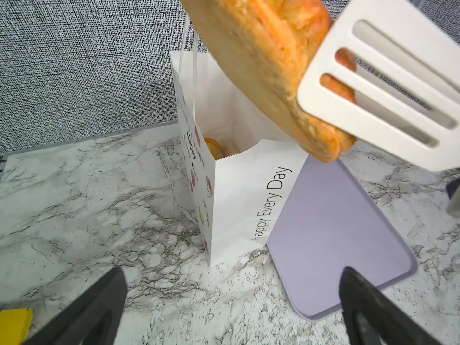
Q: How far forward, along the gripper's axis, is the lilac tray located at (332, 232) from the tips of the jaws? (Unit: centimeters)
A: 26.7
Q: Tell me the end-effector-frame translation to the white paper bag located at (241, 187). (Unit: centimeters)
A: right: 1.5 / down: 5.3 / forward: 14.4
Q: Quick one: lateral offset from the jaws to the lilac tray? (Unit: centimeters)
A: right: 21.1
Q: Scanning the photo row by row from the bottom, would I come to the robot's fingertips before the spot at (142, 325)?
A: nope
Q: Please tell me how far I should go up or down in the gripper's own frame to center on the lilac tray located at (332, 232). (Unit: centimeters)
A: down: 24.2
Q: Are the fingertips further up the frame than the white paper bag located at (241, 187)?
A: nope
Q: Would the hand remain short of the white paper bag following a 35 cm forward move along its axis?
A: nope
